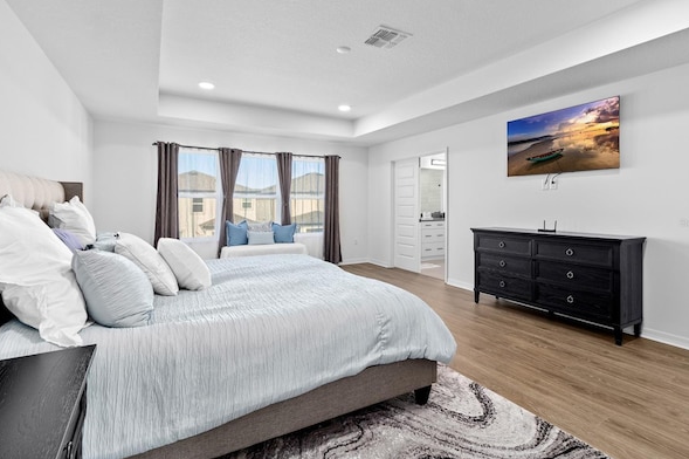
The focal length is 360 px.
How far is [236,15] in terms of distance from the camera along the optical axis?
2791 mm

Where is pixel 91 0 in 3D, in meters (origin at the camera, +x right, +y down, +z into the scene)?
(-1.49, -1.35, 2.10)

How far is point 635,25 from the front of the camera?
8.65 ft

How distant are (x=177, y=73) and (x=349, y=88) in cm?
199

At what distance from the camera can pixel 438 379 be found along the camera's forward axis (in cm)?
244

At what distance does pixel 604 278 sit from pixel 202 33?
4059mm

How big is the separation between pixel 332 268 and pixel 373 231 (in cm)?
443

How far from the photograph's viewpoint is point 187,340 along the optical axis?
4.92 ft

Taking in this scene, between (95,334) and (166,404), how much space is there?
398 millimetres

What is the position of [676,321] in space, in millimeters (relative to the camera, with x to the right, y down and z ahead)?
(2840, 783, 3061)

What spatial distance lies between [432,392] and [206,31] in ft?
10.8

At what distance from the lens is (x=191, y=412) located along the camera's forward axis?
1441mm

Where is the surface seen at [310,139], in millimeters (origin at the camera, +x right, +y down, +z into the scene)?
(-615, -1632, 6509)

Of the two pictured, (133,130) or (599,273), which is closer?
(599,273)

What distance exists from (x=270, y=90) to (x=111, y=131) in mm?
2480

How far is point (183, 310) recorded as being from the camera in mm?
1845

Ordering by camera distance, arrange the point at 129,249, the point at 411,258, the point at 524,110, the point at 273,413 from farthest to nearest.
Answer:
1. the point at 411,258
2. the point at 524,110
3. the point at 129,249
4. the point at 273,413

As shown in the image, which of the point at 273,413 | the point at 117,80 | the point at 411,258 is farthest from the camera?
the point at 411,258

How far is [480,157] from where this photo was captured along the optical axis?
4856 mm

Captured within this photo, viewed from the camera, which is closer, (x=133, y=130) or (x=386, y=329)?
(x=386, y=329)

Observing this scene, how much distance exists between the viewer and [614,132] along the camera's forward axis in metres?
3.39

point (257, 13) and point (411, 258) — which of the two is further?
point (411, 258)

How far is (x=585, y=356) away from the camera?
9.22 ft
